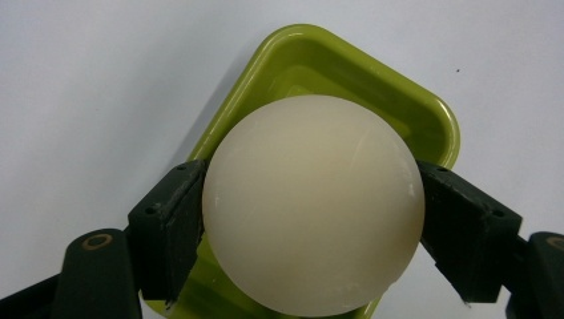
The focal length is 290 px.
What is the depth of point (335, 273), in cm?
7.9
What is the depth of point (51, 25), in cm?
14.8
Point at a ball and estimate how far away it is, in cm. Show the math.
Pixel: (314, 198)
Endpoints: (202, 206), (423, 206)
Span in the image = 423 - 202 = 221 px
True span ≈ 6.3 cm
Depth = focal length * true span / span in the image = 290 * 6.3 / 221 = 8.3 cm
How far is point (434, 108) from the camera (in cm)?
11.7
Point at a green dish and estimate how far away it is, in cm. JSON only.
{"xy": [303, 63], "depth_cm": 13.3}
